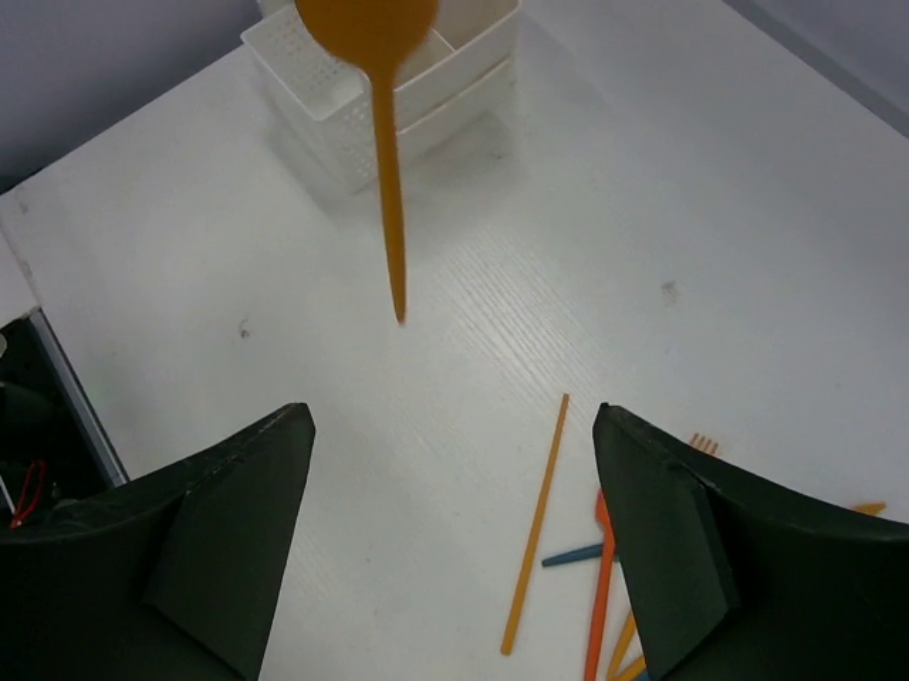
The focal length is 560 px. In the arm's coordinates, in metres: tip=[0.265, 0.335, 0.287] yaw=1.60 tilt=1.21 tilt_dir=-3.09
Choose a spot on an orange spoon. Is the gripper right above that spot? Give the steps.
Orange spoon: at (371, 34)
Going straight down, the gripper lands at: (482, 499)
Gap right in the picture ~ -0.021 m
Gap up in the picture ~ 0.111 m
Picture right, in the arm's axes = (cos(yaw), sin(yaw)) = (cos(1.60), sin(1.60)) = (-0.029, 1.000)
Picture up, in the arm's axes = (-sin(yaw), cos(yaw)) = (-1.000, -0.029)
Move = gap right * picture right + gap up * picture up = -0.021 * (-0.029, 1.000) + 0.111 * (-1.000, -0.029) = (-0.110, -0.024) m
New position = tip + move = (0.265, 0.335) + (-0.110, -0.024) = (0.155, 0.311) m
Length of the move = sqrt((-0.110)**2 + (-0.024)**2) = 0.113 m
Lined up (within 0.02 m)? 0.113 >= 0.02, so no
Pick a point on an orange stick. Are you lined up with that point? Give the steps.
Orange stick: at (563, 410)
Going straight down, the gripper lands at: (482, 499)
Gap right in the picture ~ 0.063 m
Gap up in the picture ~ 0.065 m
Picture right, in the arm's axes = (cos(yaw), sin(yaw)) = (cos(1.60), sin(1.60)) = (-0.029, 1.000)
Picture up, in the arm's axes = (-sin(yaw), cos(yaw)) = (-1.000, -0.029)
Move = gap right * picture right + gap up * picture up = 0.063 * (-0.029, 1.000) + 0.065 * (-1.000, -0.029) = (-0.067, 0.061) m
New position = tip + move = (0.265, 0.335) + (-0.067, 0.061) = (0.198, 0.396) m
Length of the move = sqrt((-0.067)**2 + 0.061**2) = 0.091 m
Lined up (within 0.02 m)? 0.091 >= 0.02, so no
